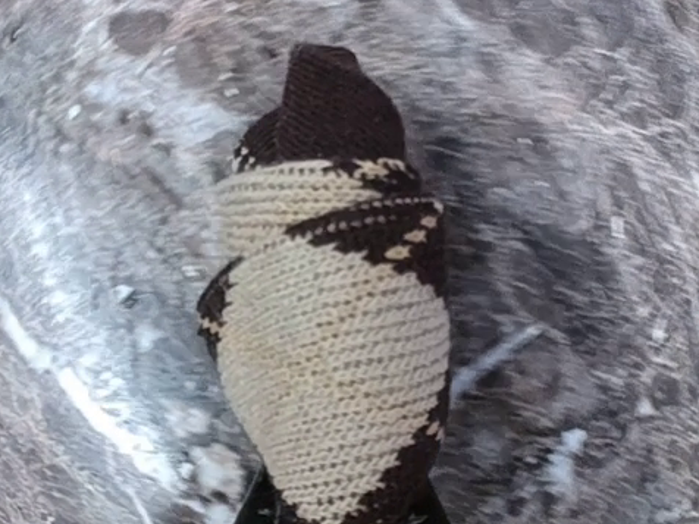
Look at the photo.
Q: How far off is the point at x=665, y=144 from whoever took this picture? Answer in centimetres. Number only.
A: 13.0
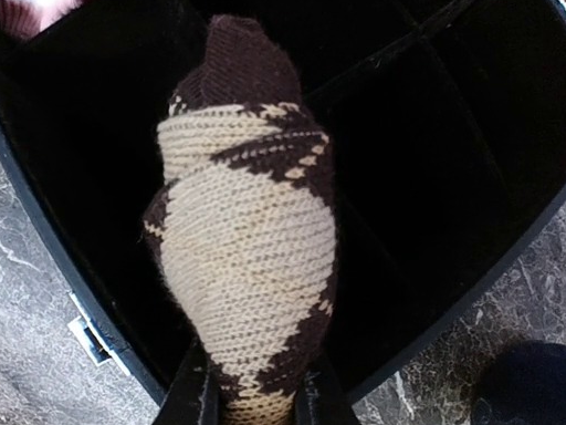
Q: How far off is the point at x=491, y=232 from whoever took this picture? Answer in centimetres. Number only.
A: 13.8
